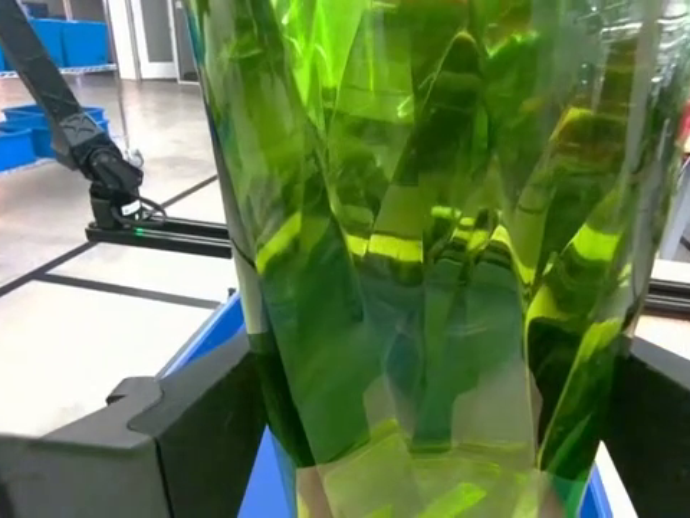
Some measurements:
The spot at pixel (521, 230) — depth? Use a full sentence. The range from the camera to the spot at pixel (521, 230) is 67 mm.
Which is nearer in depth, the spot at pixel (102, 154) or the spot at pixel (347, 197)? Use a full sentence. Comparing how far the spot at pixel (102, 154) and the spot at pixel (347, 197) are from the camera, the nearer is the spot at pixel (347, 197).
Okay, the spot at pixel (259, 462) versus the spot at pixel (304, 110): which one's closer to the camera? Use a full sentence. Between the spot at pixel (259, 462) and the spot at pixel (304, 110), the one closer to the camera is the spot at pixel (304, 110).
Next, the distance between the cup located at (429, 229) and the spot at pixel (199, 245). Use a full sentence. distance from the cup located at (429, 229) to the spot at pixel (199, 245) is roughly 647 mm
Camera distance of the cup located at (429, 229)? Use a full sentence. The cup located at (429, 229) lies at roughly 68 mm from the camera.
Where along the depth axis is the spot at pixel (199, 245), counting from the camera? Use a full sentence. From the look of it, the spot at pixel (199, 245) is 677 mm from the camera.
